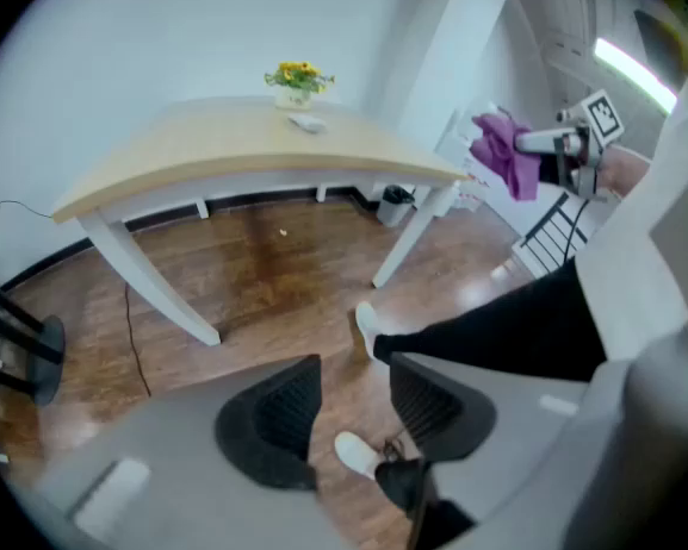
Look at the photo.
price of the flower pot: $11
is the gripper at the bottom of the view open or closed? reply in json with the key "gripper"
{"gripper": "open"}
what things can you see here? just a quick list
table, potted yellow flowers, purple cloth, trash bin, grippers, person's legs
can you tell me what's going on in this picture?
a gripper camera looks toward a light wooden table with a pot of yellow flowers on it, while someone on the right holds another gripper with a purple cloth.
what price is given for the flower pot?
$11
Which would the camera see as farther away: the spot at pixel x=299, y=404 or the point @ x=309, y=124?
point @ x=309, y=124
